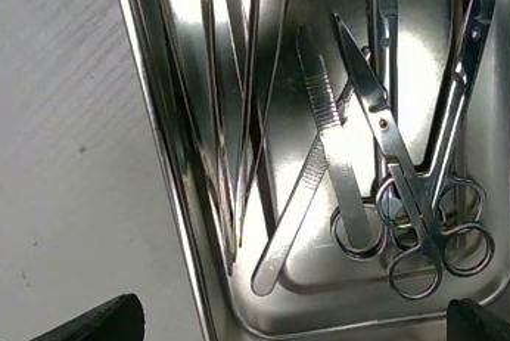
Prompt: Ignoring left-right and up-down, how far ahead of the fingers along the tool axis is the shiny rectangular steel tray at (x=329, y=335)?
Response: Around 2.7 inches.

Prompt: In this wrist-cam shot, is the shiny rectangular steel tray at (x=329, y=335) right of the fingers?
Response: Yes.

